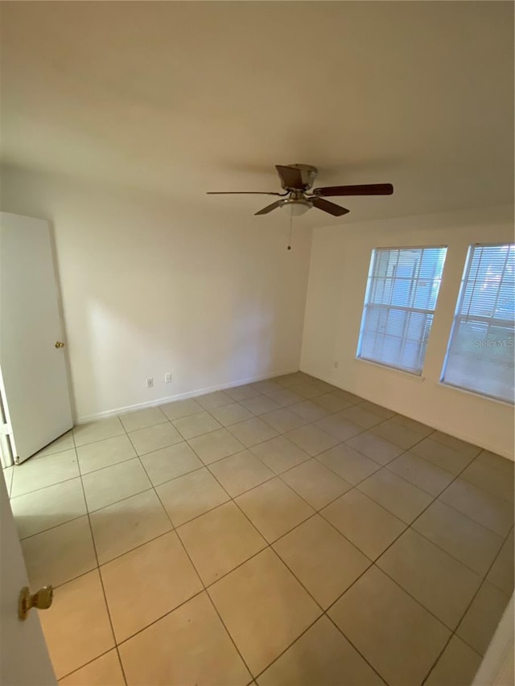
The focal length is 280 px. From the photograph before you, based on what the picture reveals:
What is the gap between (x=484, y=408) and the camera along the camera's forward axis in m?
2.88

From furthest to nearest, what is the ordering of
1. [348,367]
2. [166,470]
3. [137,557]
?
[348,367] → [166,470] → [137,557]

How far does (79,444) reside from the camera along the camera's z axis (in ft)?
8.73

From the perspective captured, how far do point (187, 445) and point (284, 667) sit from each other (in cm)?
175

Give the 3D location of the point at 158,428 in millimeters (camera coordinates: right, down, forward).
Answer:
(-1072, 920, 2990)

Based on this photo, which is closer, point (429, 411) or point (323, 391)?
point (429, 411)

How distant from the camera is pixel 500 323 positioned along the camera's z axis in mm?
2723

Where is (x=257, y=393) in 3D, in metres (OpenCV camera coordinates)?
(-0.01, 0.72, 3.95)

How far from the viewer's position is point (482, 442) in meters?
2.94

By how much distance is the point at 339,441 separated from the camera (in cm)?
292

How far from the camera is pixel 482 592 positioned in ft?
5.16

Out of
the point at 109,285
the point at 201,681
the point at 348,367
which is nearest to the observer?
the point at 201,681

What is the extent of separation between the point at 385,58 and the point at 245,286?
2939 mm

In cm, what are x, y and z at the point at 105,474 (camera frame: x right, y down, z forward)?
(-126, 109, 230)

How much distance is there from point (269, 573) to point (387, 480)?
1324 millimetres

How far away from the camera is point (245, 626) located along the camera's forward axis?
136cm

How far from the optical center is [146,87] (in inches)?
47.7

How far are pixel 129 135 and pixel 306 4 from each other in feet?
4.10

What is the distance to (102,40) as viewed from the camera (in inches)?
38.5

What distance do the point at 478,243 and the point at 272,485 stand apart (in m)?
3.05

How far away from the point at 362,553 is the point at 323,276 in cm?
352

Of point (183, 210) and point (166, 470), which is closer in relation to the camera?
point (166, 470)

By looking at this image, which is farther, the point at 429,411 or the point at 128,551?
the point at 429,411
